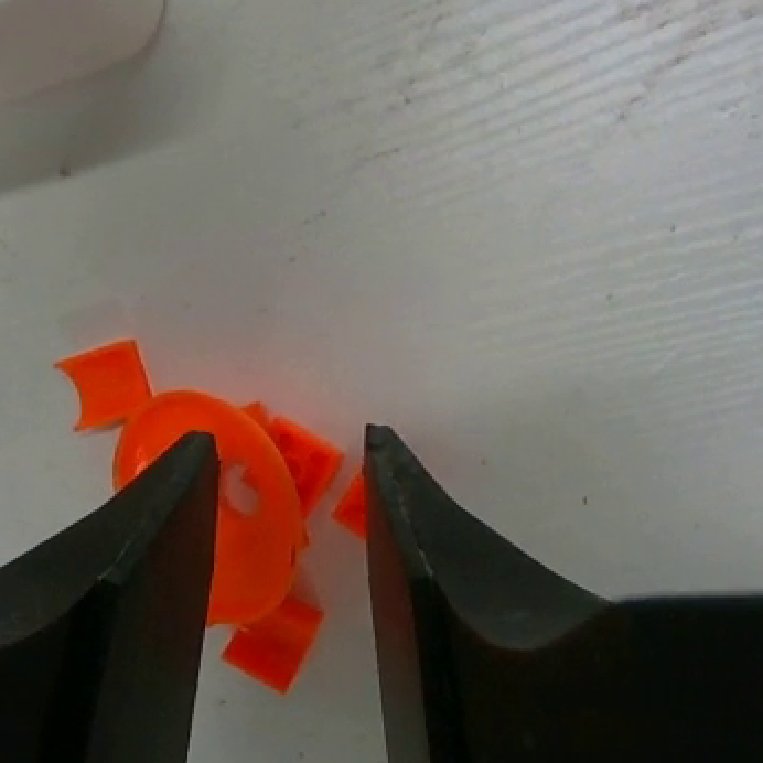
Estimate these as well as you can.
Is the direct distance between the orange-red lego at pixel <106, 373> and the gripper's fingertips over 13 centimeters? Answer yes or no.
No
Relative to the orange-red block at pixel <267, 649>, tell me if the orange-red lego at pixel <106, 373> is right or left in the image.
Left
When the orange-red lego at pixel <106, 373> is moved to the orange-red block at pixel <267, 649>, is the motion up or down in the image?
Down
